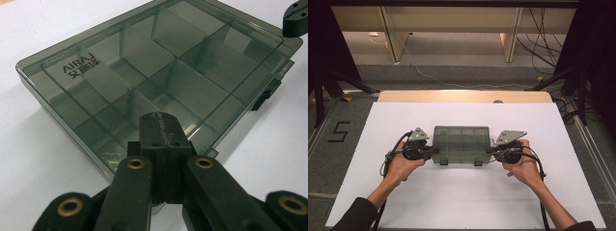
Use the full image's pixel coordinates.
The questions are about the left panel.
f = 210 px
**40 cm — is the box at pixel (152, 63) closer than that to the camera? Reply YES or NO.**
YES.

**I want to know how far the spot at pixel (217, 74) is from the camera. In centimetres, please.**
It's about 20.8 cm away.

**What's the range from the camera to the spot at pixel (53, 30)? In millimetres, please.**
Approximately 234 mm.

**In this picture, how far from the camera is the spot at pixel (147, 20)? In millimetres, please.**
That's 213 mm.

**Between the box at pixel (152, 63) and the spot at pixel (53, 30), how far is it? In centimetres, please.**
They're about 13.4 cm apart.

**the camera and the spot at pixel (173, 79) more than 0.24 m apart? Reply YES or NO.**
NO.

